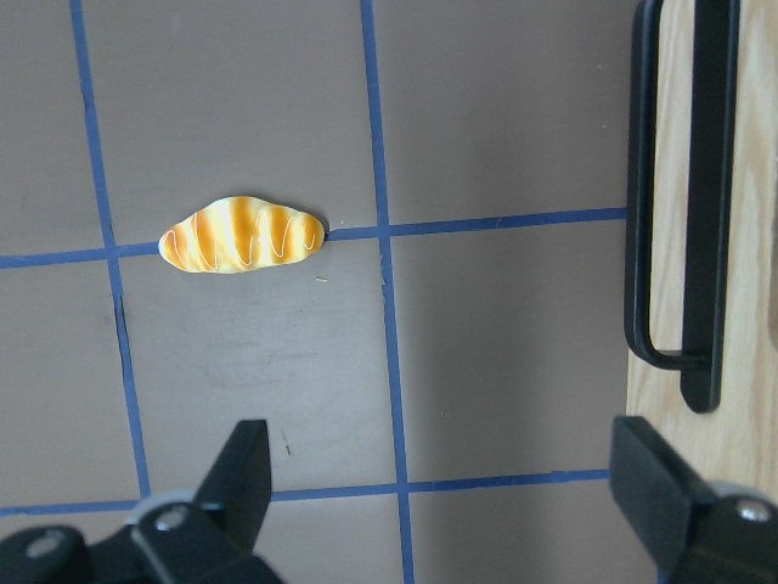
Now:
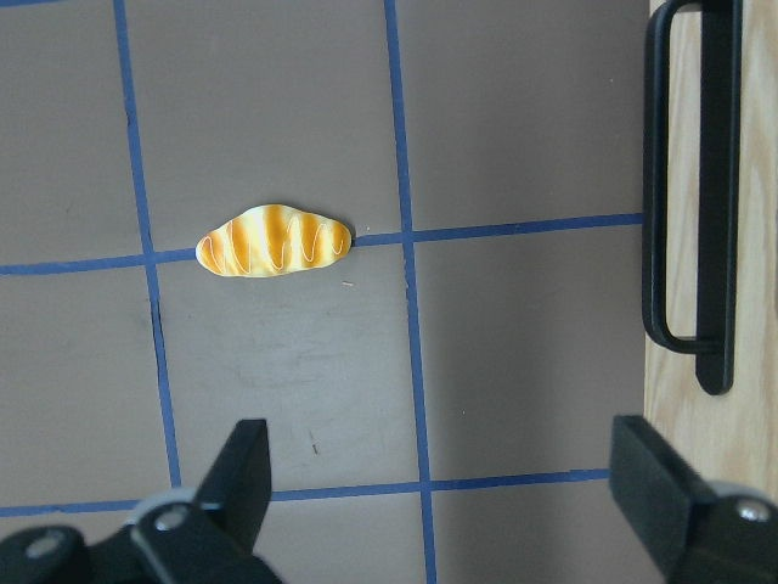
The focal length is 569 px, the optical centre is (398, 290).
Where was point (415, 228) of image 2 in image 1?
[391, 221]
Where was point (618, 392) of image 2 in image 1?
[601, 392]
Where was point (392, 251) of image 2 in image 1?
[367, 245]
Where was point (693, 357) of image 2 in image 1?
[677, 372]
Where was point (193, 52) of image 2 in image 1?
[154, 32]
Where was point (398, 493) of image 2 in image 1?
[374, 494]
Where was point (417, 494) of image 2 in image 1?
[394, 496]
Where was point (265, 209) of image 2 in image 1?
[232, 202]
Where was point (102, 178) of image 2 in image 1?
[59, 167]
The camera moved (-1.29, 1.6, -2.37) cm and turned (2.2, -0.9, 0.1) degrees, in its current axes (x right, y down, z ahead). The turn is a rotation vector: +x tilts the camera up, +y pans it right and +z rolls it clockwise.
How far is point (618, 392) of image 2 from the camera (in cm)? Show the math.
In image 1: (601, 392)
Lens distortion: small
With the camera's turn undone = (601, 392) rotated by (-2.2, 0.9, -0.1) degrees = (613, 415)
Shift in y = 415 - 392 = 23 px
Pixels from centre = 415 - 290 = 125 px
Depth = (focal length × move down - pixels from centre × move ahead) / shift = (569 × 1.6 - 125 × (-2.37)) / 23 = (910.4 - (-296.25)) / 23 = 1206.65 / 23 = 52.5 cm
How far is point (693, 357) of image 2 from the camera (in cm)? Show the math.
In image 1: (677, 372)
Lens distortion: small
With the camera's turn undone = (677, 372) rotated by (-2.2, 0.9, -0.1) degrees = (690, 395)
Shift in y = 395 - 357 = 38 px
Pixels from centre = 395 - 290 = 105 px
Depth = (focal length × move down - pixels from centre × move ahead) / shift = (569 × 1.6 - 105 × (-2.37)) / 38 = (910.4 - (-248.85)) / 38 = 1159.25 / 38 = 30.5 cm
